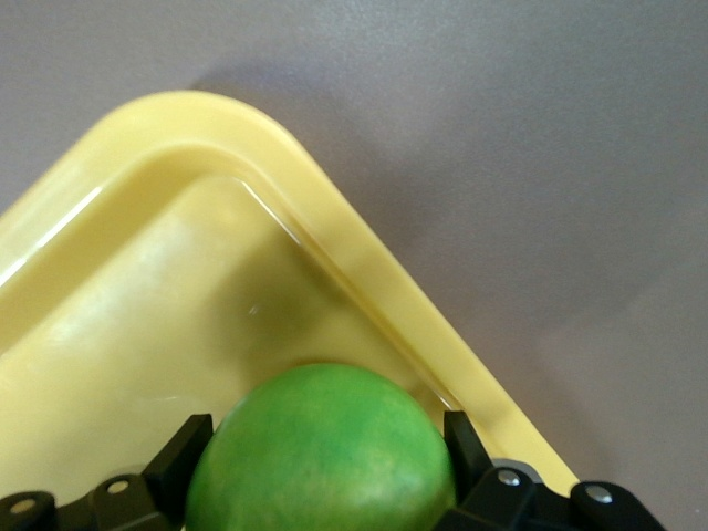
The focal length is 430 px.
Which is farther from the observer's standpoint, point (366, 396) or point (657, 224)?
point (657, 224)

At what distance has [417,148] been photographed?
144mm

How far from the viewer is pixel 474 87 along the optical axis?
13.9 centimetres

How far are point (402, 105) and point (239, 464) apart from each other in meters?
0.115

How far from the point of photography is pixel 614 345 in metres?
0.179

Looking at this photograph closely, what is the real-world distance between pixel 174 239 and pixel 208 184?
24 mm

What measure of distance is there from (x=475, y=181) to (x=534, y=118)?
0.028 meters

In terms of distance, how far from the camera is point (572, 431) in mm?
194

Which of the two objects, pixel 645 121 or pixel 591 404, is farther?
pixel 591 404

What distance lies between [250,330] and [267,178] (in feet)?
0.215

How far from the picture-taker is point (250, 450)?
0.109 meters

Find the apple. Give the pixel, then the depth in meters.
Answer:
(321,454), 0.105 meters

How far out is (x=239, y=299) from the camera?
5.93 inches

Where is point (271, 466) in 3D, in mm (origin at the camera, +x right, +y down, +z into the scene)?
(-21, 49, 104)

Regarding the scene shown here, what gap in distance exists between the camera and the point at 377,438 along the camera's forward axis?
0.110m

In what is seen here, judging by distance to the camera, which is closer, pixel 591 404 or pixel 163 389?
pixel 163 389

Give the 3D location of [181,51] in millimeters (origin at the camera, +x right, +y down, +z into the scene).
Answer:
(-52, -65, 127)

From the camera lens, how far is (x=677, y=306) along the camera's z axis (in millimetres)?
176
